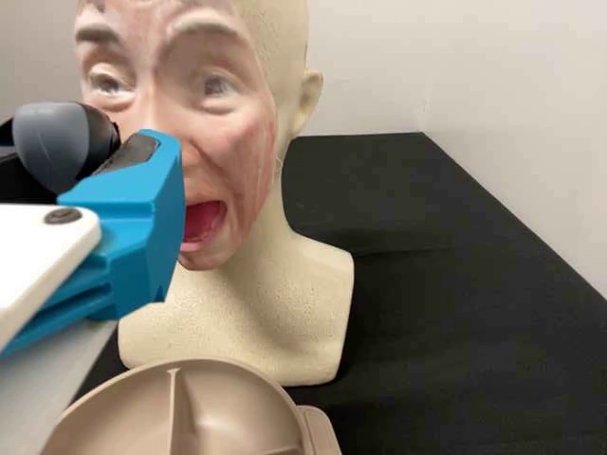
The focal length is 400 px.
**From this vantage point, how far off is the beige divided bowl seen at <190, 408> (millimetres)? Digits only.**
307

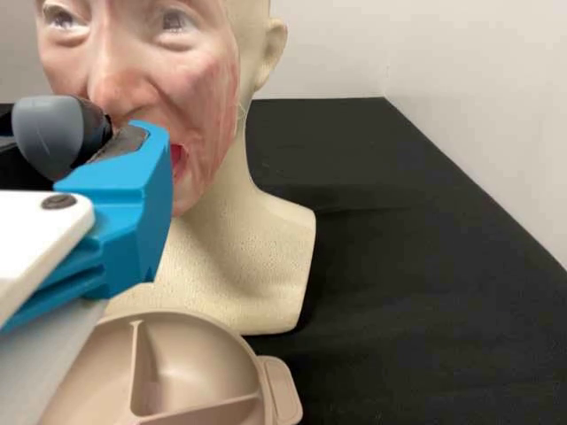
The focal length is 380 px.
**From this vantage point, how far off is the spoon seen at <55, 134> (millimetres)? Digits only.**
90

